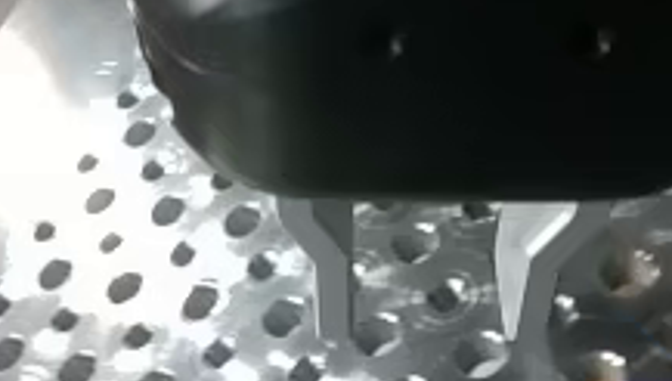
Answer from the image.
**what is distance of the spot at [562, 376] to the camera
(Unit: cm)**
15.1 cm.

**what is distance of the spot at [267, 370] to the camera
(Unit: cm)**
17.2 cm.

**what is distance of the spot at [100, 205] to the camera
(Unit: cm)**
21.7 cm.

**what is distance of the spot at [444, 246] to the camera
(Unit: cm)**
17.5 cm.

